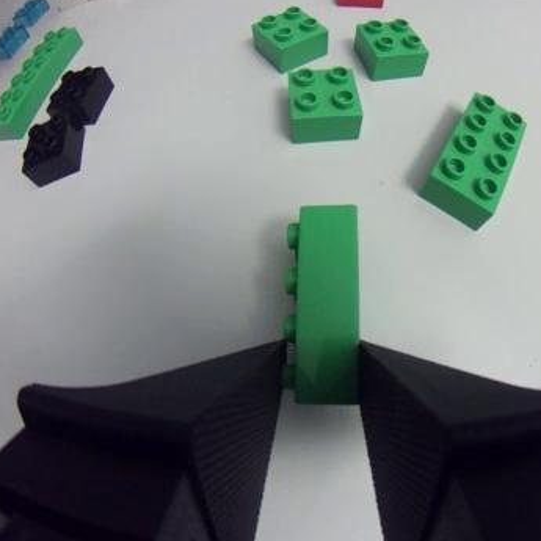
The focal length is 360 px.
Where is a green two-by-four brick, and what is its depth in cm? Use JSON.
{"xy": [323, 279], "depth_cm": 11.0}
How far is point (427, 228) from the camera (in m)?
0.151
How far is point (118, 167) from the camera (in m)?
0.157
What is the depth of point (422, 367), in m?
0.076
